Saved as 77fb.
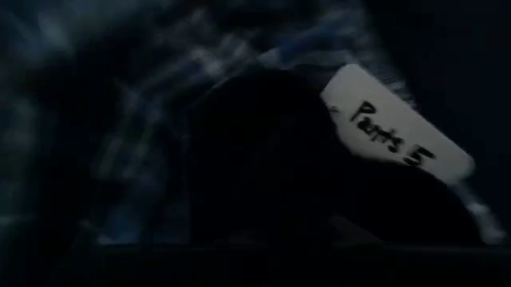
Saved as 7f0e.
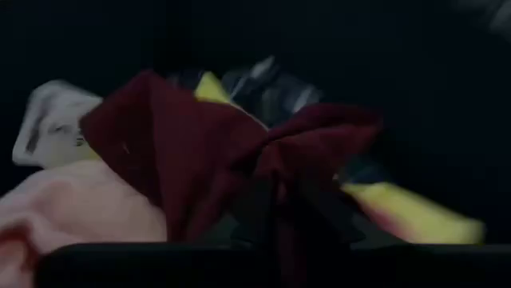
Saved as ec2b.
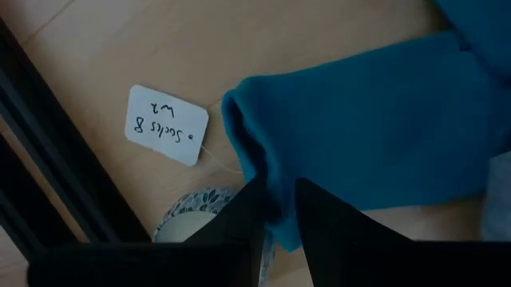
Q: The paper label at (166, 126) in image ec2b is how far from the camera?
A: The paper label at (166, 126) in image ec2b lies at roughly 13.8 centimetres from the camera.
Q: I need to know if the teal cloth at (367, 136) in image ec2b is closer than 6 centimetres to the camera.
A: No.
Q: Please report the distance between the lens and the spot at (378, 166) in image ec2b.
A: Seen from the camera, the spot at (378, 166) in image ec2b lies at a depth of 11.9 centimetres.
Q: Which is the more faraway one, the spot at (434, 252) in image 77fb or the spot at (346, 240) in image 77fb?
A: Comparing the spot at (346, 240) in image 77fb and the spot at (434, 252) in image 77fb, the more distant object is the spot at (346, 240) in image 77fb.
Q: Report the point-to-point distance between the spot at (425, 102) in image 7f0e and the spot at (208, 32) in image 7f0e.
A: As the crow flies, the spot at (425, 102) in image 7f0e to the spot at (208, 32) in image 7f0e is 17.5 centimetres.
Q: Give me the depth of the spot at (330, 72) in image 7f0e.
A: The range from the camera to the spot at (330, 72) in image 7f0e is 19.4 centimetres.
